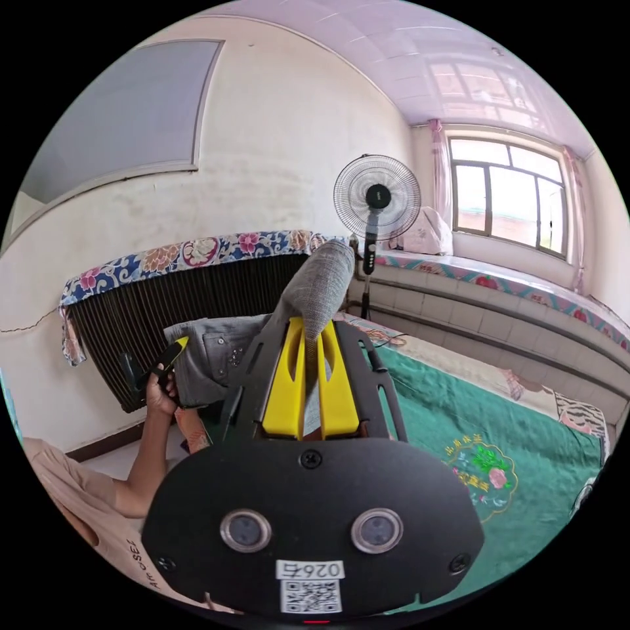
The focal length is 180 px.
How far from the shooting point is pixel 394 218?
83.8cm

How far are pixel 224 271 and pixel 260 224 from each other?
36.2 centimetres

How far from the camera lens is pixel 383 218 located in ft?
2.809

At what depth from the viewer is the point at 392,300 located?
136.6 centimetres

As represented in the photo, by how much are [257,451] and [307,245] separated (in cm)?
109.3

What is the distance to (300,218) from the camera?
1078mm

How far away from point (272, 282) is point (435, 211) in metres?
2.121

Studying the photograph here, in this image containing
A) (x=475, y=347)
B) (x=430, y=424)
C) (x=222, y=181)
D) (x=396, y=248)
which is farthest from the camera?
(x=396, y=248)

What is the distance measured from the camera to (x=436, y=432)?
403 mm

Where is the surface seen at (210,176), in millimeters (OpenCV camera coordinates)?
(-500, -697, 653)

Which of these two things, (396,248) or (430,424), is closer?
(430,424)

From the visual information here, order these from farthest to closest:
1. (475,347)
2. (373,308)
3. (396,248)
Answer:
(396,248) > (373,308) > (475,347)

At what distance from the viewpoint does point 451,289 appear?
3.354ft

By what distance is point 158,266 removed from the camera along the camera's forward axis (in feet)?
1.804

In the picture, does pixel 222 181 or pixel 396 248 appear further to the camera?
pixel 396 248

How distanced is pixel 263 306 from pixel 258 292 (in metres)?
0.085

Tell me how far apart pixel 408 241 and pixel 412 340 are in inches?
62.07

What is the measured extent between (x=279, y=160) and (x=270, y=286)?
78.2 cm

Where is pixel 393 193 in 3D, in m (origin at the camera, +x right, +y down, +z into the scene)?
(0.395, -0.632, 0.749)

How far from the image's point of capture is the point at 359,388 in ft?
0.240

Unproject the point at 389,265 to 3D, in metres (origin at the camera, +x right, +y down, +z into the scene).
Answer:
(0.564, -0.416, 1.288)

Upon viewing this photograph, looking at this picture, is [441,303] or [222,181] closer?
[222,181]

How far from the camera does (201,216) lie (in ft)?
2.293
